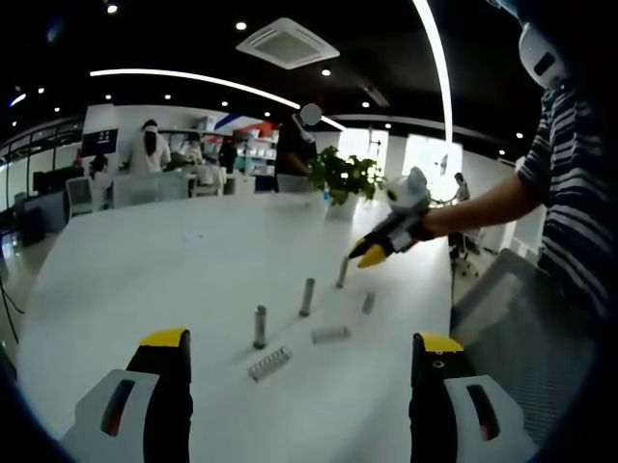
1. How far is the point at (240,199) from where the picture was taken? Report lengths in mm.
1114 mm
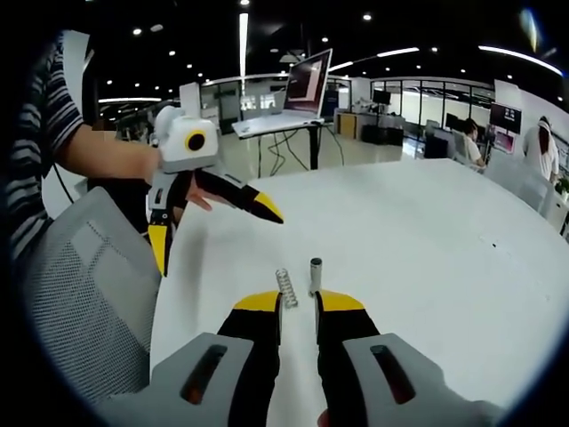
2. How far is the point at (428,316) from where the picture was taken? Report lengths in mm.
151 mm
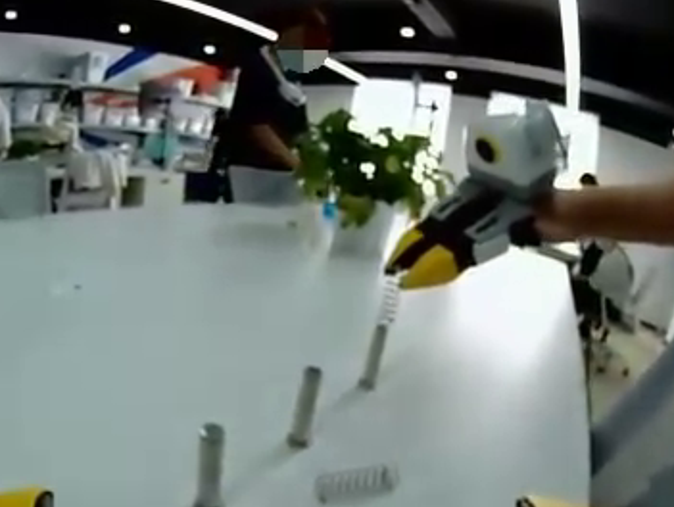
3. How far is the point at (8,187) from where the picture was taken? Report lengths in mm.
828 mm
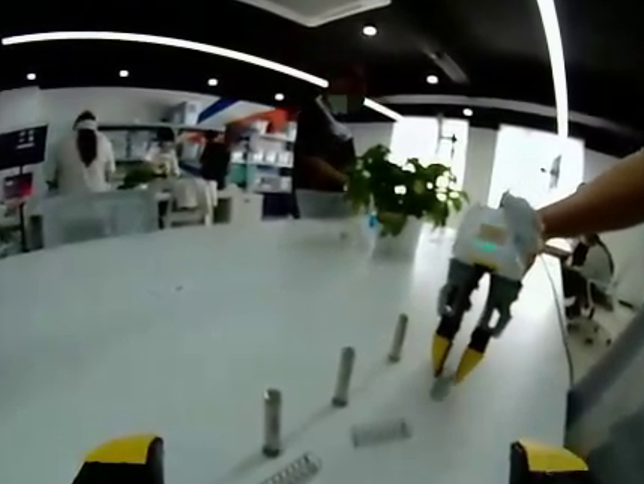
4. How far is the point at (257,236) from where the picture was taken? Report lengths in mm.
1043 mm
